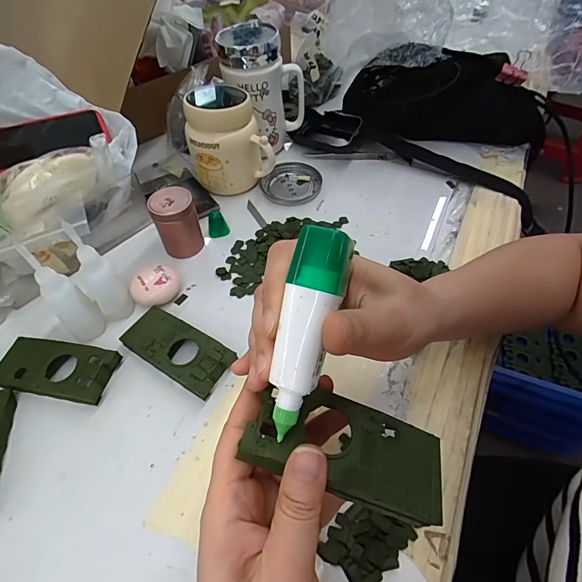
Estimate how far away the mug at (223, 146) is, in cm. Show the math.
Edges: (210, 84), (245, 192)
True size ≈ 13.9 cm
Size in pixels = √((245 − 210)² + (192 − 84)²) = 114 px
Focal length ≈ 370 px
Distance from the camera = focal length × true size ÷ size in pixels = 370 × 13.9 ÷ 114 = 45.1 cm
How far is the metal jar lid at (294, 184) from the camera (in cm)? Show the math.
Edges: (259, 184), (322, 184)
True size ≈ 8.2 cm
Size in pixels = 322 − 259 = 63 px
Distance from the camera = focal length × true size ÷ size in pixels = 370 × 8.2 ÷ 63 = 48.2 cm
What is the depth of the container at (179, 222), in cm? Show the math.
Edges: (165, 187), (187, 258)
True size ≈ 8.0 cm
Size in pixels = √((187 − 165)² + (258 − 187)²) = 74 px
Distance from the camera = focal length × true size ÷ size in pixels = 370 × 8.0 ÷ 74 = 40.0 cm
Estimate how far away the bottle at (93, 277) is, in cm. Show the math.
Edges: (61, 223), (132, 312)
True size ≈ 10.1 cm
Size in pixels = √((132 − 61)² + (312 − 223)²) = 114 px
Distance from the camera = focal length × true size ÷ size in pixels = 370 × 10.1 ÷ 114 = 32.8 cm
